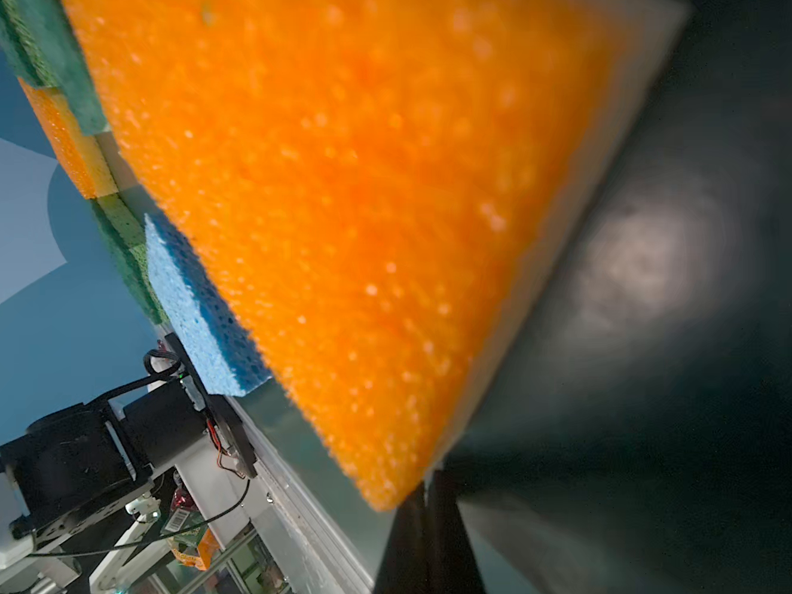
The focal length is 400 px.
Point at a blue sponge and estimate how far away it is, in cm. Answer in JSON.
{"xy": [218, 345], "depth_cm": 15.6}
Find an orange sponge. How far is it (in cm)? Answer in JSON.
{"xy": [75, 148], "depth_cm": 28.4}
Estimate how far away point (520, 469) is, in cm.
7.6
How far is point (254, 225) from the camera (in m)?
0.072
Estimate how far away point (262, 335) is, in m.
0.094
